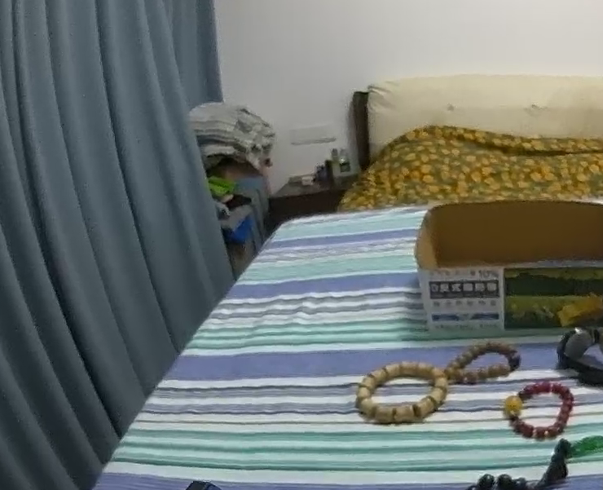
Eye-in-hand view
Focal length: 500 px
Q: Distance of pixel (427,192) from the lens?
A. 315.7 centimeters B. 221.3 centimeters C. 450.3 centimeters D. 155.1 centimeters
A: B
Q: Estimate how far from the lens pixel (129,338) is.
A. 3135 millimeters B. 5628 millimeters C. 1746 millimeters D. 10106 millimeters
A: C
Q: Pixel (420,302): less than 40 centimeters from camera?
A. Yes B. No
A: B
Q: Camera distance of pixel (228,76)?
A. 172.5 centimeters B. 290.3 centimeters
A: B
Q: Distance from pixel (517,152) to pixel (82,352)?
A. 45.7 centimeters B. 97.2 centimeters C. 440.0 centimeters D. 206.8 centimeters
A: D
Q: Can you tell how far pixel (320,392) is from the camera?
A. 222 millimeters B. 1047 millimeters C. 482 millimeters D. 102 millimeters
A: C
